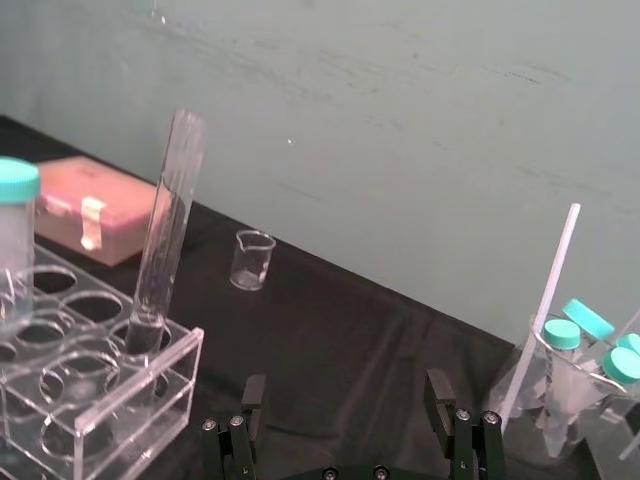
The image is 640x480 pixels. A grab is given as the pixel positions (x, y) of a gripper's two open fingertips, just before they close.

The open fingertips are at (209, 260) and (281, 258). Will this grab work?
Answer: Yes

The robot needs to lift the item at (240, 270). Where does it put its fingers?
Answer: [[220, 257], [279, 270]]

